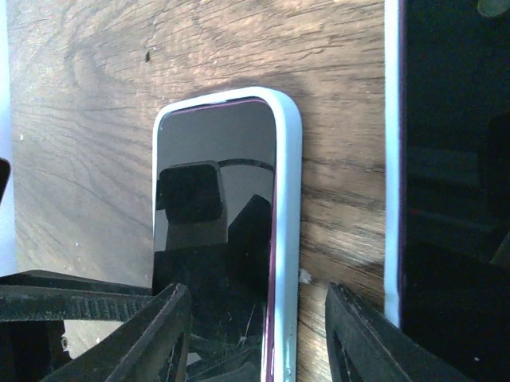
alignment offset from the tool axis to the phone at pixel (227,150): 1 cm left, then 4 cm up
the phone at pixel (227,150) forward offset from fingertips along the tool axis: 3 cm
